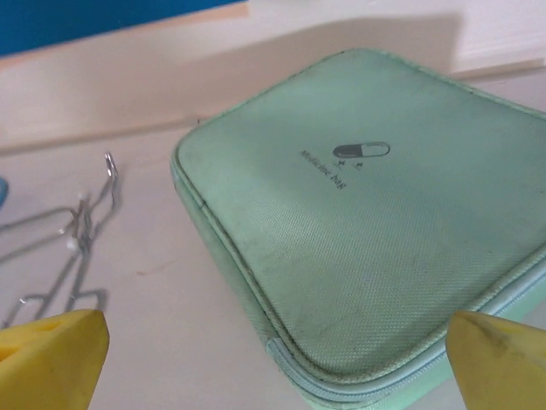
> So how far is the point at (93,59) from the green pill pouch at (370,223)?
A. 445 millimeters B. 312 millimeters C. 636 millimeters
A
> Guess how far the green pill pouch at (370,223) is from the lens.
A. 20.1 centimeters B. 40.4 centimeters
A
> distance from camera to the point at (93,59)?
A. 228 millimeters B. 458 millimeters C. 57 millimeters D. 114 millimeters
B
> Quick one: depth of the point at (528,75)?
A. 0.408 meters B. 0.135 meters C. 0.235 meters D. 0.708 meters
A
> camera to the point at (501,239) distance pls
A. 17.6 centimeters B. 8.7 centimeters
A
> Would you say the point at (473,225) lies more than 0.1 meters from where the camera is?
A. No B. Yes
B
